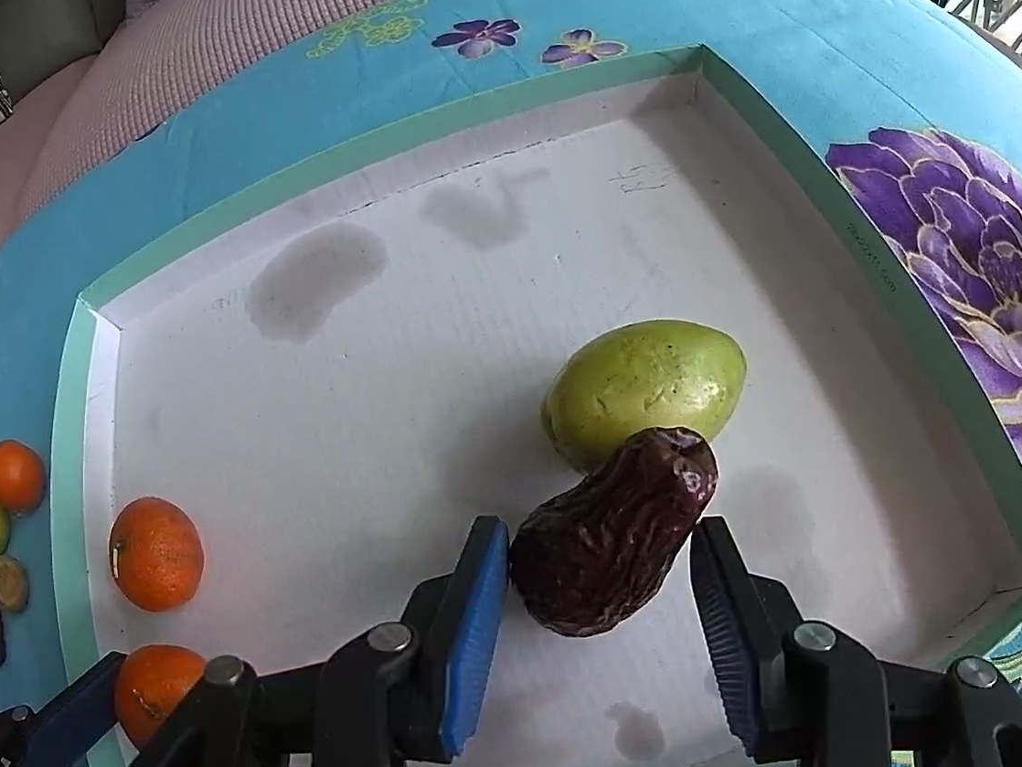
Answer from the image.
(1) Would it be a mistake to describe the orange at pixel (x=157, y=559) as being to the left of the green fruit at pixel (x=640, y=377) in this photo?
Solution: no
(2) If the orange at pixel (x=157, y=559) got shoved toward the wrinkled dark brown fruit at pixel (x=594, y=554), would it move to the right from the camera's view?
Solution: yes
